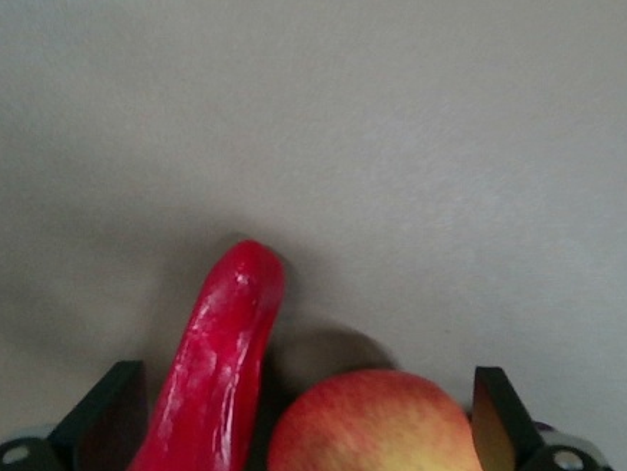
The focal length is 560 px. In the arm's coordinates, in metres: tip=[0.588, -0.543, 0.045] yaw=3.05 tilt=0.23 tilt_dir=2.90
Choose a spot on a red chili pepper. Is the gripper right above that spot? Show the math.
Red chili pepper: pixel (204, 391)
Going straight down, the gripper lands at: (289, 334)
Error right in the image ≈ -0.031 m
Error up in the image ≈ -0.004 m
Image right, in the arm's axes = (cos(yaw), sin(yaw)) = (cos(3.05), sin(3.05)) = (-0.996, 0.091)
Image up, in the arm's axes = (-sin(yaw), cos(yaw)) = (-0.091, -0.996)
Move = error right * image right + error up * image up = -0.031 * (-0.996, 0.091) + (-0.004) * (-0.091, -0.996) = (0.031, 0.001) m
Target = tip + move = (0.588, -0.543) + (0.031, 0.001) = (0.619, -0.542) m
Distance to move = sqrt(0.031^2 + 0.001^2) = 0.031 m
Lined up (within 0.02 m)? 0.031 >= 0.02, so no
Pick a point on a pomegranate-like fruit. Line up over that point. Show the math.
Pomegranate-like fruit: pixel (370, 447)
Going straight down, the gripper lands at: (289, 334)
Error right in the image ≈ 0.019 m
Error up in the image ≈ -0.018 m
Image right, in the arm's axes = (cos(yaw), sin(yaw)) = (cos(3.05), sin(3.05)) = (-0.996, 0.091)
Image up, in the arm's axes = (-sin(yaw), cos(yaw)) = (-0.091, -0.996)
Move = error right * image right + error up * image up = 0.019 * (-0.996, 0.091) + (-0.018) * (-0.091, -0.996) = (-0.017, 0.020) m
Target = tip + move = (0.588, -0.543) + (-0.017, 0.020) = (0.571, -0.523) m
Distance to move = sqrt((-0.017)^2 + 0.020^2) = 0.026 m
Already lined up (within 0.02 m)? 0.026 >= 0.02, so no
